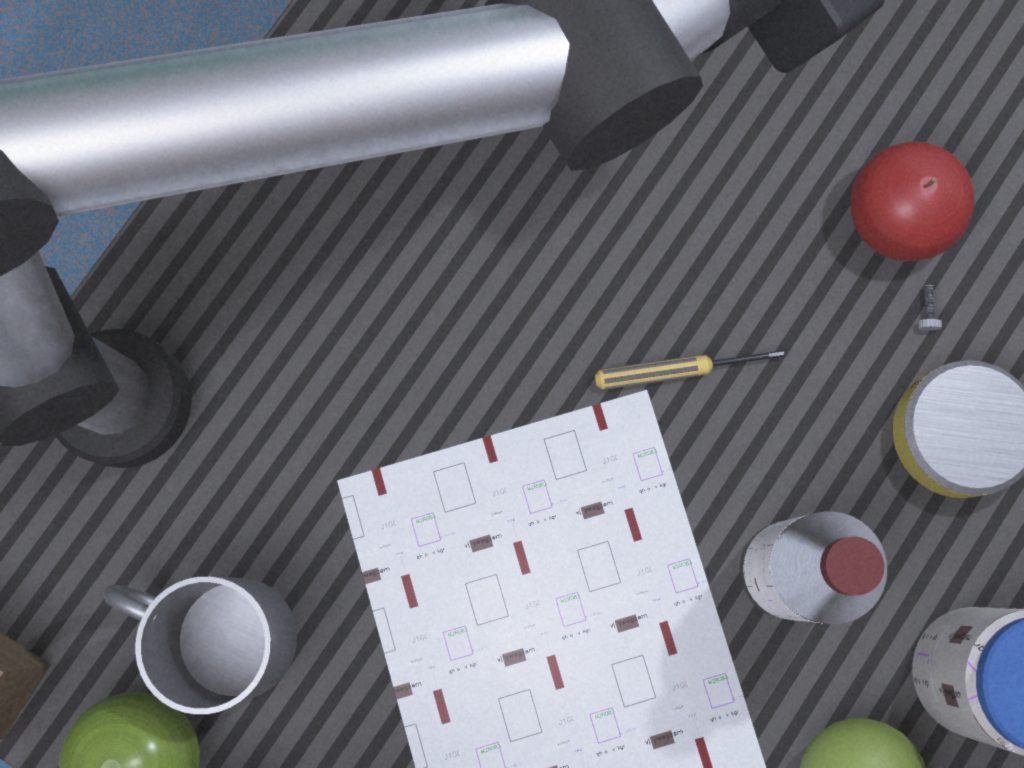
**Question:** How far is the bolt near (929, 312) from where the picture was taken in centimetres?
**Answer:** 83.3 cm

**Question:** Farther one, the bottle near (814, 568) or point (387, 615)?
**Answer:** point (387, 615)

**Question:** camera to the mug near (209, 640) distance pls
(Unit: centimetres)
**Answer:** 80.6 cm

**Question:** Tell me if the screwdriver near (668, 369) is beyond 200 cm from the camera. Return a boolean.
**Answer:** false

